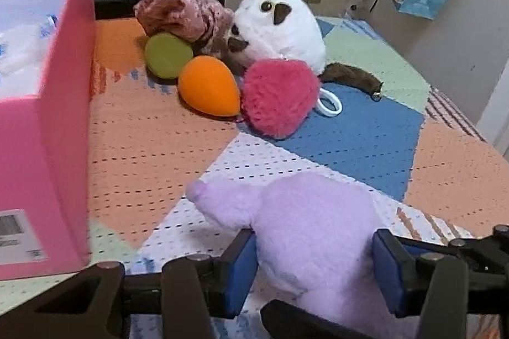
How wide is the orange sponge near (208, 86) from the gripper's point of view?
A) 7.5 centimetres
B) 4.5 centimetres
B

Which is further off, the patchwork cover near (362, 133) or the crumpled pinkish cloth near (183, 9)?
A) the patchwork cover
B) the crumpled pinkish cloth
A

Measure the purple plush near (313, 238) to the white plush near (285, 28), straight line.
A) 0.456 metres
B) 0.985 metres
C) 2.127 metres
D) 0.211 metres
D

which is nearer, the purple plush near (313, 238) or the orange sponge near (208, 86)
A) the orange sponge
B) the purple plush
B

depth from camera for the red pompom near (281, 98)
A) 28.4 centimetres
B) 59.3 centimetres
A

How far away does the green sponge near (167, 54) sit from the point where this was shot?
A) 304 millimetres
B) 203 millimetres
A

